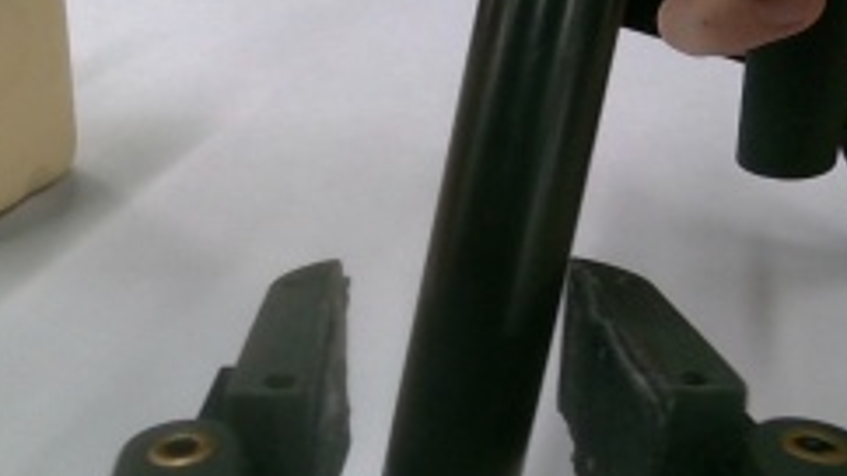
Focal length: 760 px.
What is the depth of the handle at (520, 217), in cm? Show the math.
True size ~ 1.5 cm
Edges: (440, 202), (574, 228)
Size in the image = sqrt((574 - 440)**2 + (228 - 202)**2) = 136 px
Distance = focal length * true size / size in the image = 760 * 1.5 / 136 = 8.4 cm
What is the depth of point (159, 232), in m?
0.263
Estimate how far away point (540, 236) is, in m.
0.079
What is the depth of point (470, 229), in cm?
8.0
